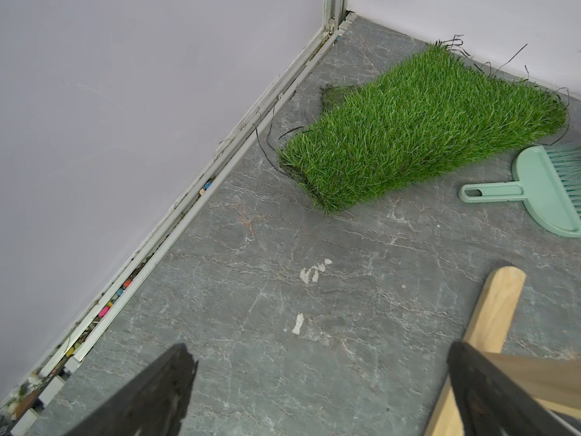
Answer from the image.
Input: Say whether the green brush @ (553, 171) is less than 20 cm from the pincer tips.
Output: no
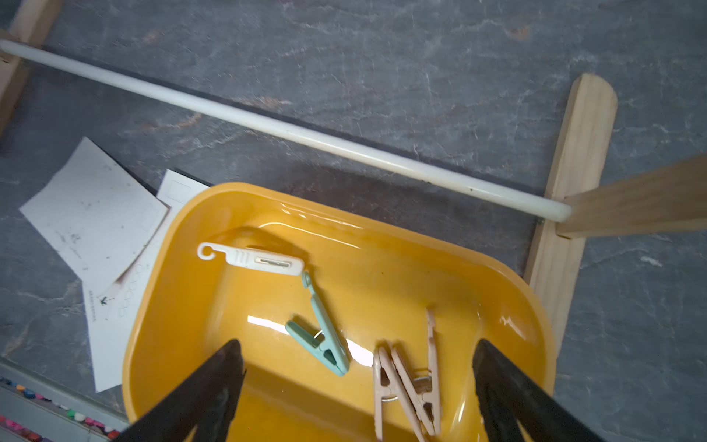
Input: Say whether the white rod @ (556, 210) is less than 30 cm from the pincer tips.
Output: yes
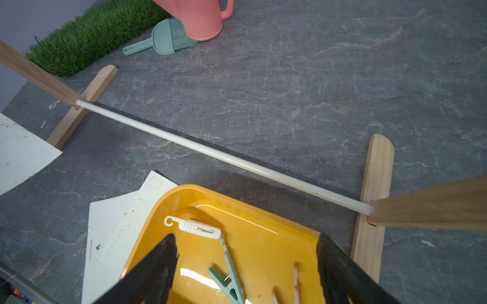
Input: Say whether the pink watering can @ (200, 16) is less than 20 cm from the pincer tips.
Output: no
